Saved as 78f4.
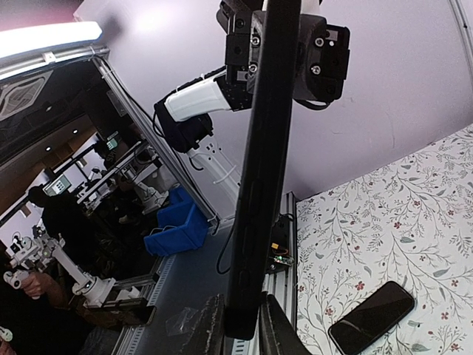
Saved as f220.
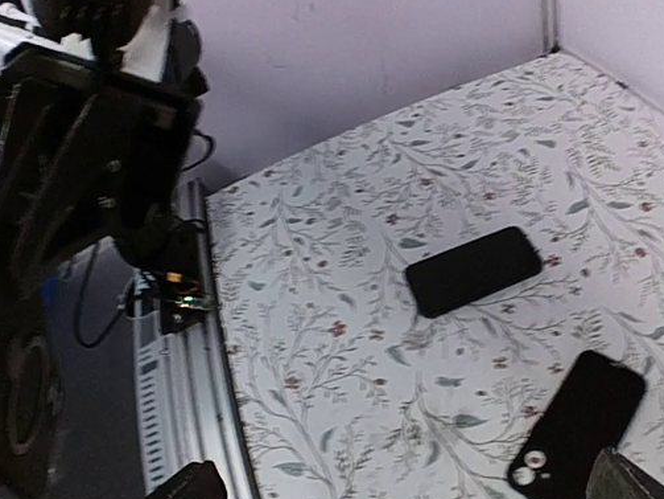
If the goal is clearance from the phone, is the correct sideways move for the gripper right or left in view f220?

left

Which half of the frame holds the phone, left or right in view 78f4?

right

